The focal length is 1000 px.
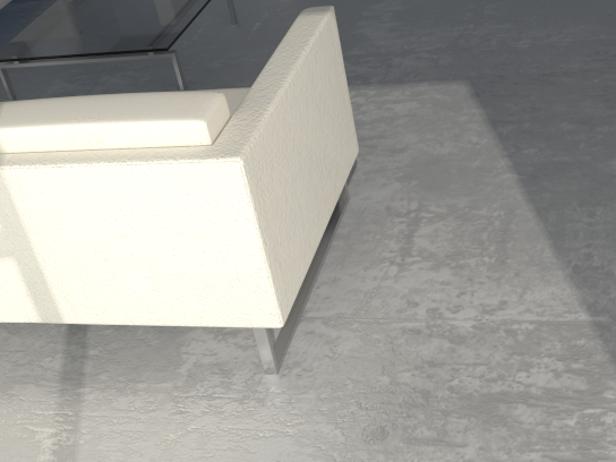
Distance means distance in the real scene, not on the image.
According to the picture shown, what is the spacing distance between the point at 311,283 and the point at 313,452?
59cm

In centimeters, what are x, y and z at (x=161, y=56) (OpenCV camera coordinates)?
(-55, -65, 379)

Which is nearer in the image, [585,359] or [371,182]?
[585,359]

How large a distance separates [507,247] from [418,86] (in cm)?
106

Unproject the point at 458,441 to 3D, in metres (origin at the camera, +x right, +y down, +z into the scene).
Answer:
(0.31, 0.44, 2.07)

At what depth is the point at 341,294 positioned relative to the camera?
2569 millimetres

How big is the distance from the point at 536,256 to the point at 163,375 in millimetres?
983

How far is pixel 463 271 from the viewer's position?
2.56 meters

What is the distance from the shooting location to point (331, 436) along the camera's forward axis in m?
2.15

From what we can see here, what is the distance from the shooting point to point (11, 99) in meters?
4.09

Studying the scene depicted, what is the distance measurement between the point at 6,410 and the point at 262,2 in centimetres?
259

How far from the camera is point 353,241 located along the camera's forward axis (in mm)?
2767

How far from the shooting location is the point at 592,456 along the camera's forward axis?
6.44ft

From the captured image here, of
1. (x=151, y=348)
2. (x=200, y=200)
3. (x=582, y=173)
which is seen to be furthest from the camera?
(x=582, y=173)

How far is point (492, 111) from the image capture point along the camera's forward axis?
10.7ft

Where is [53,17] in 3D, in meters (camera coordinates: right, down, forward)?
(-1.06, -0.89, 4.26)

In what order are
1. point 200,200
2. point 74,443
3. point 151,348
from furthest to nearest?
point 151,348 → point 74,443 → point 200,200

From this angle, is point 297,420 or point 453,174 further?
point 453,174

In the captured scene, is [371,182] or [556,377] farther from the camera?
[371,182]

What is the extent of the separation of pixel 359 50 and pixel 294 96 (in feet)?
5.25

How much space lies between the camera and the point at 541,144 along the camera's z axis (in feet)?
9.91

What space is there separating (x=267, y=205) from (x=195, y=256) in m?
0.20

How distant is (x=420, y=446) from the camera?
2.07 meters
